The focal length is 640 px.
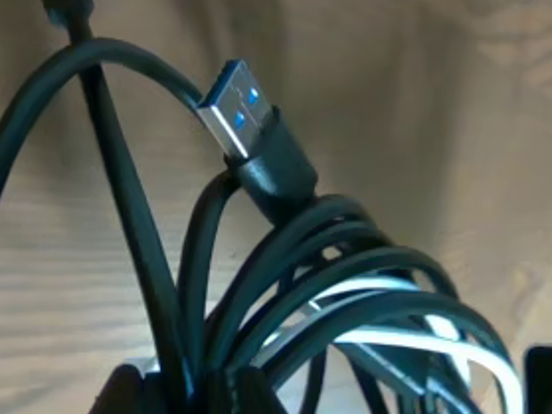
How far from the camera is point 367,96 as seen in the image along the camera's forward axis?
1.034 feet

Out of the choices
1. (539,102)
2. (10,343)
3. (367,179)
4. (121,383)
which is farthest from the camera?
(539,102)

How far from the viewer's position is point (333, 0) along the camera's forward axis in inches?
10.25

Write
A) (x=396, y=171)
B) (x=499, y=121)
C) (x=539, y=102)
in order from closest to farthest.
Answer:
(x=396, y=171) → (x=499, y=121) → (x=539, y=102)

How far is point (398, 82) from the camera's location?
13.15 inches

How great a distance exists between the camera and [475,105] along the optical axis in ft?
1.402

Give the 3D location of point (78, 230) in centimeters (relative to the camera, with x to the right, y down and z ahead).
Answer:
(-6.6, 0.8, 20.8)

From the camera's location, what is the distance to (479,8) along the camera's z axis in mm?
371

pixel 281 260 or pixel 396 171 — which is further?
pixel 396 171

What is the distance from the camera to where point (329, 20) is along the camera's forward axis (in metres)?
0.265

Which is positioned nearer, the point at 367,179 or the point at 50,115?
the point at 50,115

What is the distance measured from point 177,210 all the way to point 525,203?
467 millimetres

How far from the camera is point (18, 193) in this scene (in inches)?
7.17

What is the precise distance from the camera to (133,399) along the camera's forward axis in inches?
2.99

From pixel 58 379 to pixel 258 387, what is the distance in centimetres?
17.6

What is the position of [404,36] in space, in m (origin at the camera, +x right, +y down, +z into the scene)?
(0.061, -0.083, 0.319)

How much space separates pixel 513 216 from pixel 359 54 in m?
0.370

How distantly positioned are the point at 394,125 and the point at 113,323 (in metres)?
0.187

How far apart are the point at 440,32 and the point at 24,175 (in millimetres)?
242

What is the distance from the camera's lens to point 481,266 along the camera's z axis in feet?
1.987

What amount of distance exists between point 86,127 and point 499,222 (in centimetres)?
46.6

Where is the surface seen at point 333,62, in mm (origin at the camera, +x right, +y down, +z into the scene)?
(24, -62, 280)
